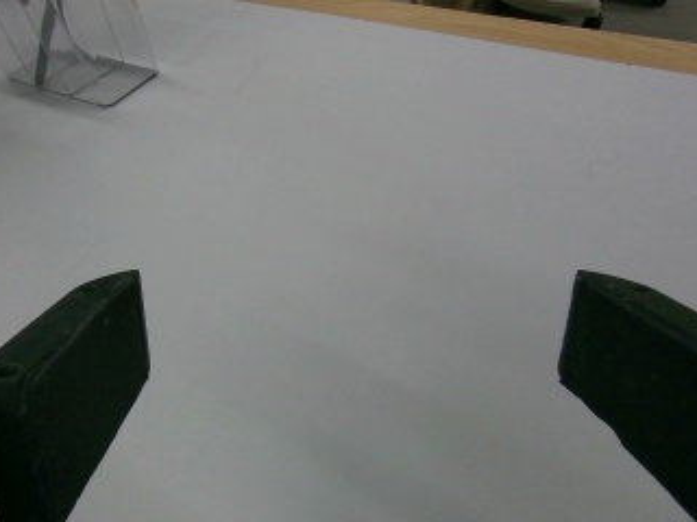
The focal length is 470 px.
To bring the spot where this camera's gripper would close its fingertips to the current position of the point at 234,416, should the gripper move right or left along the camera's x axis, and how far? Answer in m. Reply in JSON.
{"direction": "left", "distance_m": 0.044}

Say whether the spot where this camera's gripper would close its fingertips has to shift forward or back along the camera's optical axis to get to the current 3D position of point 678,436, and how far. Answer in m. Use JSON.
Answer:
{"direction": "back", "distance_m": 0.036}

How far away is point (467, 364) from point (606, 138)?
181mm

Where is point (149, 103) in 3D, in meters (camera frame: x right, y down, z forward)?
(-0.146, -0.115, 0.333)

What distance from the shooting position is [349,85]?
0.339 m

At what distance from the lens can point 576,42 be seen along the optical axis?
40.7 centimetres

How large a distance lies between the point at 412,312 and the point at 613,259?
0.098 meters

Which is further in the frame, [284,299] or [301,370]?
[284,299]

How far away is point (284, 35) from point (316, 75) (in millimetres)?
76

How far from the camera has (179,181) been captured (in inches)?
10.79

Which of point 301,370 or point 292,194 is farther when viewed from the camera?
point 292,194

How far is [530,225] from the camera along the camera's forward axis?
0.801 feet

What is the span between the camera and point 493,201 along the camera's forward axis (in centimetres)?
25.6

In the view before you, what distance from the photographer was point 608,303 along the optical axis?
88 mm

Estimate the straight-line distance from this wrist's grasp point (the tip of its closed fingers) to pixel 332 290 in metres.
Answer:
0.106

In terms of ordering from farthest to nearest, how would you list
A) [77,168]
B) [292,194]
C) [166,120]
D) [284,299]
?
[166,120] → [77,168] → [292,194] → [284,299]

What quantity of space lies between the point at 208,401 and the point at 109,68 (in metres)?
0.268

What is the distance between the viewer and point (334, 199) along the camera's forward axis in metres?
0.260

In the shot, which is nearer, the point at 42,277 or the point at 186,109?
the point at 42,277

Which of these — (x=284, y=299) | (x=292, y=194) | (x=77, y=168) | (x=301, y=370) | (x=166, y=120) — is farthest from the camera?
(x=166, y=120)

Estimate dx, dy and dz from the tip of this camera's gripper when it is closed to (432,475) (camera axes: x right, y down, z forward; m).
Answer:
(0.029, 0.066, 0.053)

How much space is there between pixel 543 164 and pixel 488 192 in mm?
42

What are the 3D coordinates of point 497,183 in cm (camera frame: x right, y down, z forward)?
(8.1, -4.2, 26.5)

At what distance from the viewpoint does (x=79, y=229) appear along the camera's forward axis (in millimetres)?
249

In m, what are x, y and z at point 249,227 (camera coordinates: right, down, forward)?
(-0.053, -0.018, 0.247)

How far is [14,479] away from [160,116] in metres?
0.307

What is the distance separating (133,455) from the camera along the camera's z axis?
0.555 feet
